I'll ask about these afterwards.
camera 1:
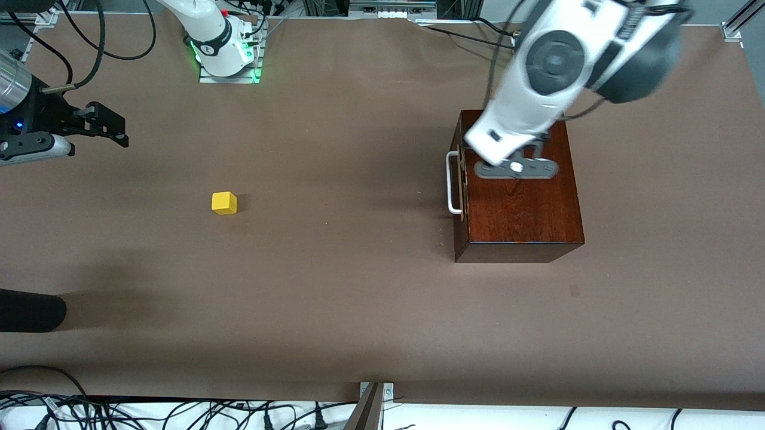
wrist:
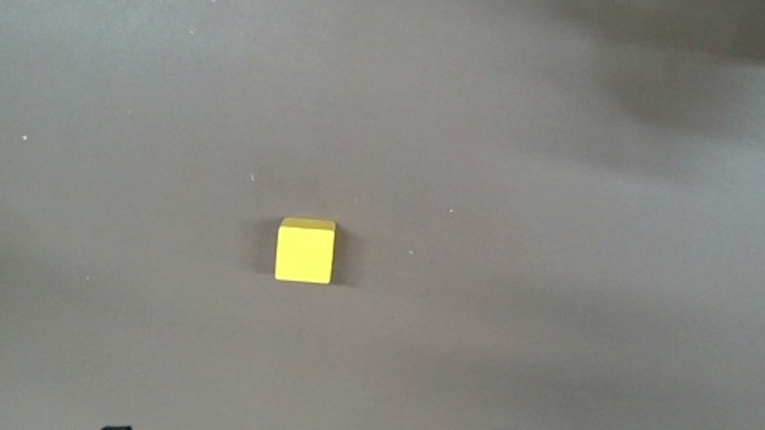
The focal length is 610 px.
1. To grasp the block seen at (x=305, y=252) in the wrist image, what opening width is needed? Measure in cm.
about 5.2 cm
